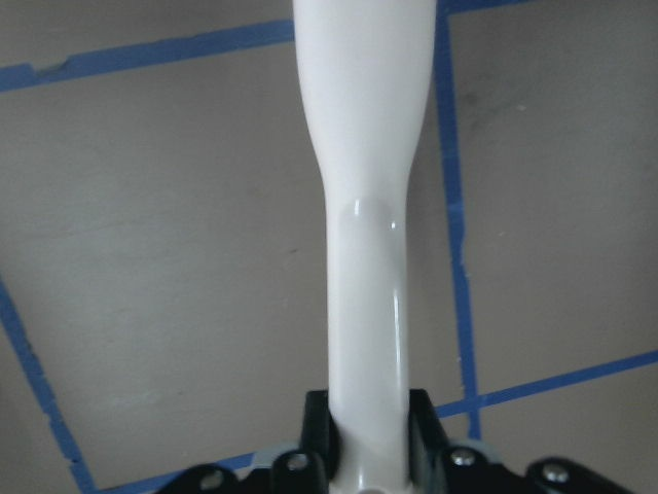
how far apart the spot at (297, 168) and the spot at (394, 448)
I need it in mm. 150 millimetres
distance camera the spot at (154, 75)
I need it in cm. 22.1 centimetres
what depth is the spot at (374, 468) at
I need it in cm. 13.7 centimetres
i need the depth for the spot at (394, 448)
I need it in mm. 138 millimetres
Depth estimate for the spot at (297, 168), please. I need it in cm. 24.5 centimetres
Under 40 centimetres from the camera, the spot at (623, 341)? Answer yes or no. Yes
